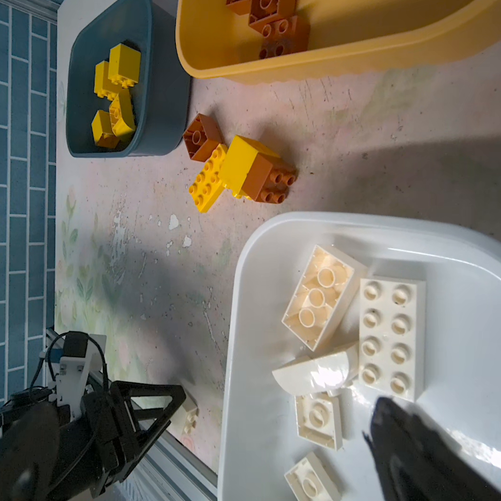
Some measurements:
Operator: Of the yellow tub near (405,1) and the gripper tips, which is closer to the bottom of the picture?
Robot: the gripper tips
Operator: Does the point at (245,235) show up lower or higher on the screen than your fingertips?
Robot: higher
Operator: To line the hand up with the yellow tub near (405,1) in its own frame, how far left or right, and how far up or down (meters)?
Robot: right by 0.128 m, then up by 0.119 m
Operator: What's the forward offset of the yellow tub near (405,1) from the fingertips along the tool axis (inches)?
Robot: 7.1 in
